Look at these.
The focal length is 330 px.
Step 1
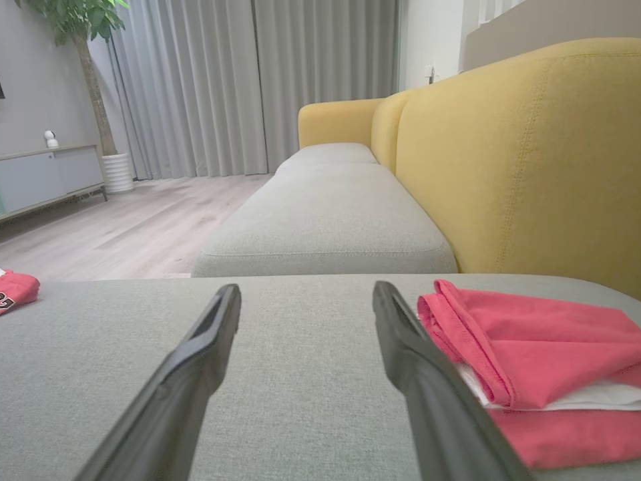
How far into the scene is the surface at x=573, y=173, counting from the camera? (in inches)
20.5 inches
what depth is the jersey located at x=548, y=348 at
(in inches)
10.0 inches
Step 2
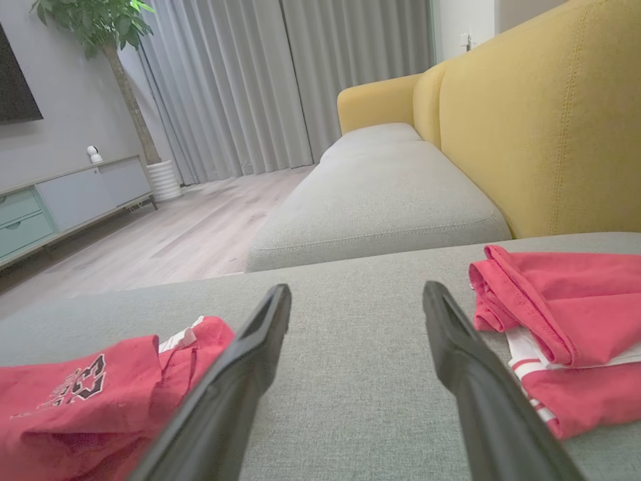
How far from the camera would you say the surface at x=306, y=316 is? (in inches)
13.3 inches
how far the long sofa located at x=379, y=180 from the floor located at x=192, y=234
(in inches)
64.5 inches
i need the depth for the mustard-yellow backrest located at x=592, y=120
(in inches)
17.8 inches
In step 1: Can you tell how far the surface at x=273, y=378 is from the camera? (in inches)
10.6 inches
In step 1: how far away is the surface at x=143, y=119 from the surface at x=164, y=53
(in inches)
29.5 inches
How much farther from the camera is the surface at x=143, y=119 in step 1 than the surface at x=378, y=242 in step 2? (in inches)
122.6 inches
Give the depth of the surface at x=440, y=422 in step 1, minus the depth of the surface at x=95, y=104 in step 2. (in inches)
-121.7 inches
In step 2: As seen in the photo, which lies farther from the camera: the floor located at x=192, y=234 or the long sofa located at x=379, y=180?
The floor
